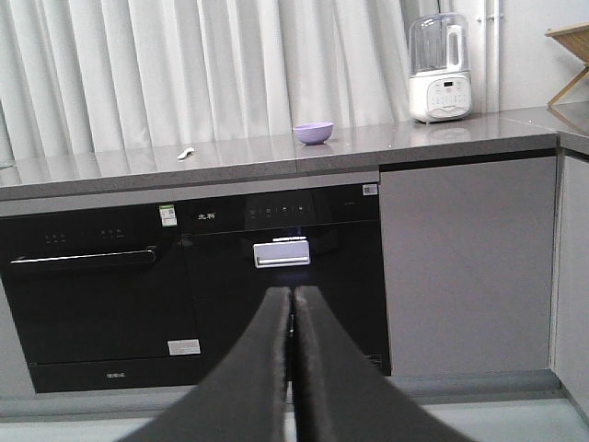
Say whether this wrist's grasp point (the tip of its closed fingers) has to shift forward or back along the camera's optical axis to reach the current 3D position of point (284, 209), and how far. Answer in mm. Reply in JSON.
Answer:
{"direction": "forward", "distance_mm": 1183}

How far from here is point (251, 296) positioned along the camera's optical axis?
1.389 meters

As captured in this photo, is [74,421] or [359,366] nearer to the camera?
[359,366]

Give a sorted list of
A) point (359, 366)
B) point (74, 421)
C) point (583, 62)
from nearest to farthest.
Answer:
point (359, 366) → point (74, 421) → point (583, 62)

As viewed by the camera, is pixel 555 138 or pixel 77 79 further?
pixel 77 79

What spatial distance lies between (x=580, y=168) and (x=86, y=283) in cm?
139.6

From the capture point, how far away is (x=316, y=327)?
0.307 feet

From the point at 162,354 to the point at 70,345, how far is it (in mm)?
298

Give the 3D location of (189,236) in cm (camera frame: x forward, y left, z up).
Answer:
(134.7, 30.4, -8.7)

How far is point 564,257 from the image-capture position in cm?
122.5

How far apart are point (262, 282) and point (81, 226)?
0.561 m

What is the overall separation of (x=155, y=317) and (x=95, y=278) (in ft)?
0.708

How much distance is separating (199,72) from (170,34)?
174mm

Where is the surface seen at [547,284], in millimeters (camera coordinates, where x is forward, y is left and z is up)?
(1309, -724, -223)

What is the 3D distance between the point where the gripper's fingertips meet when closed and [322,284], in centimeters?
126.1

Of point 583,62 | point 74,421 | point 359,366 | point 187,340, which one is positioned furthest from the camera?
point 583,62

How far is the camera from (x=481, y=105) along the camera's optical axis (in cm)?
176.0

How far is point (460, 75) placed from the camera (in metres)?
1.558

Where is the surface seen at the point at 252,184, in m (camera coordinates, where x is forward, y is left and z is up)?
(1.288, 0.113, 0.062)

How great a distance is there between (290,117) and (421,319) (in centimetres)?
93.0

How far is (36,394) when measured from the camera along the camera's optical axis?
154.8 centimetres

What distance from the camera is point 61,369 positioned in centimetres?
151.2

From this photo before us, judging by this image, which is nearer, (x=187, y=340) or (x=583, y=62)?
(x=187, y=340)

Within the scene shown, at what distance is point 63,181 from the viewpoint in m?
1.320

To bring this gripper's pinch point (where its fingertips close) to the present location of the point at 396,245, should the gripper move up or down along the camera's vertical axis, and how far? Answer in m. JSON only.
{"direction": "down", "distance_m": 0.081}

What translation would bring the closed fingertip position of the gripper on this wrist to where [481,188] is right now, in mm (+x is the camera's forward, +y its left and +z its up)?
(1118, -511, 79)

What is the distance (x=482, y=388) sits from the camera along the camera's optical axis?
4.692 ft
